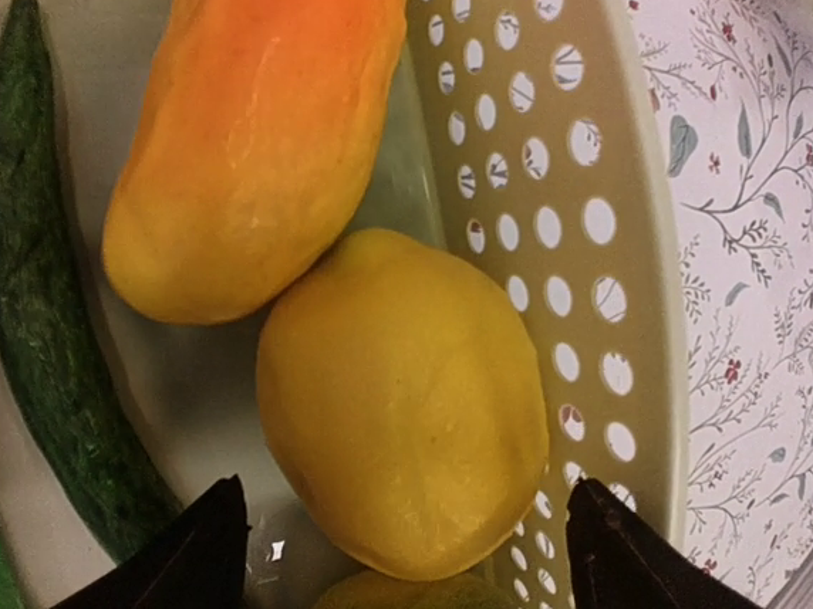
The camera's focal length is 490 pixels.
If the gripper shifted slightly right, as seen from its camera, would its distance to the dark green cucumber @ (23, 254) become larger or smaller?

larger

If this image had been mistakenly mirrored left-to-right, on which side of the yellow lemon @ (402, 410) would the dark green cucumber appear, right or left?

right

